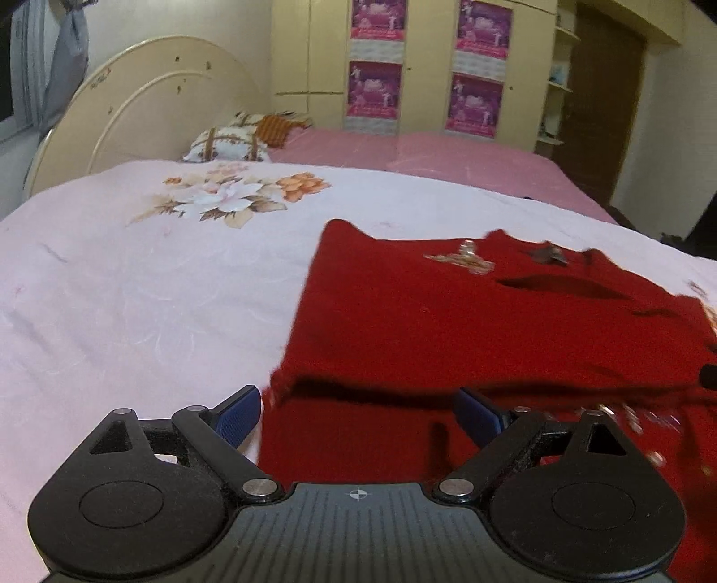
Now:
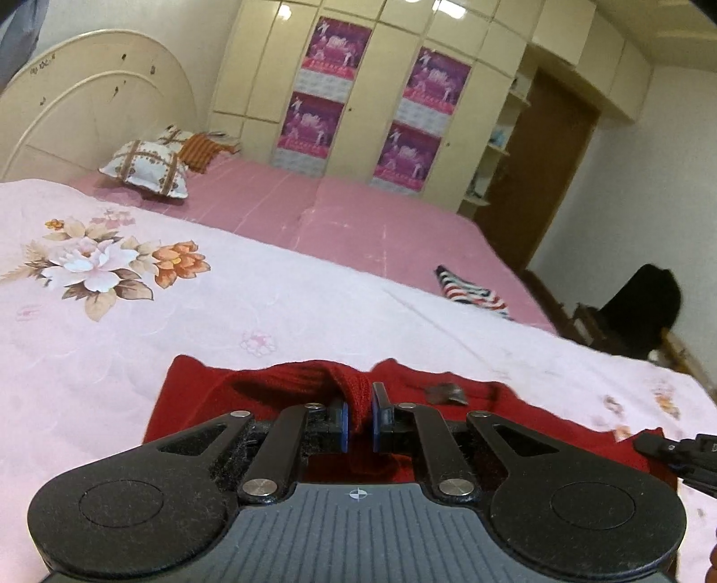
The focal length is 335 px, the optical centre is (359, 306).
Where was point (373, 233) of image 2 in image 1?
[458, 175]
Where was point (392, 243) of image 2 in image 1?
[477, 182]
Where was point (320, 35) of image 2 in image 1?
[359, 5]
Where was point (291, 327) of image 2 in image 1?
[408, 216]
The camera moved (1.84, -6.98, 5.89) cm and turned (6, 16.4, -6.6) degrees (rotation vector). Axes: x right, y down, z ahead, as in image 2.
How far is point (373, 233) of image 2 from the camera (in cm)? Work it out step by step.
Match in image 1: (458, 175)
Lens distortion: too large to triangulate
Depth ≈ 115.3 cm
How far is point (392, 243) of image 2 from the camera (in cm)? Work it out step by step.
Match in image 1: (477, 182)
Lens distortion: too large to triangulate
Depth ≈ 112.4 cm
